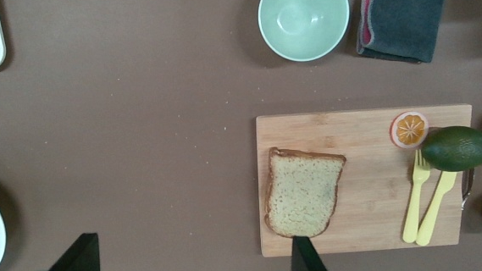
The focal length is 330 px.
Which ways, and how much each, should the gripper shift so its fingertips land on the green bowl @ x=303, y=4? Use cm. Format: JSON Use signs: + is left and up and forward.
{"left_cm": -13.2, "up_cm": 19.3, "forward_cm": 32.0}

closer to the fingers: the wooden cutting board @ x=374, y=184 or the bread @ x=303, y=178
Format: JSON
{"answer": "bread"}

